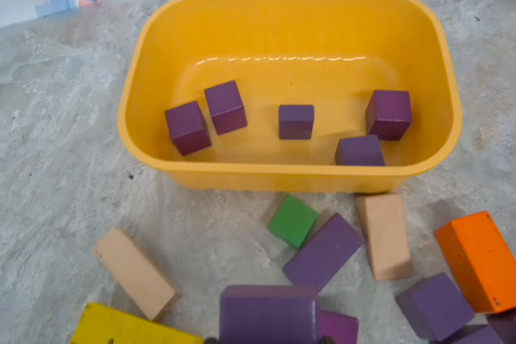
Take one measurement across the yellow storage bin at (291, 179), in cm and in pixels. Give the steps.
Actual span ≈ 24.2 cm
Edge pixels: (123, 90), (456, 90)
Span in pixels = 456 − 123 = 333 px
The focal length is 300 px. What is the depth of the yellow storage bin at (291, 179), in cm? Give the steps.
Depth = focal length × actual span ÷ span in pixels = 300 × 24.2 ÷ 333 = 21.8 cm
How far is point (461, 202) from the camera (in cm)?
24.9
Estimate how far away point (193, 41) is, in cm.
29.3
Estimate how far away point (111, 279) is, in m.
0.242
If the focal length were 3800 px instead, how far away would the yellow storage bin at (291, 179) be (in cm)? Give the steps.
Depth = focal length × actual span ÷ span in pixels = 3800 × 24.2 ÷ 333 = 276.2 cm
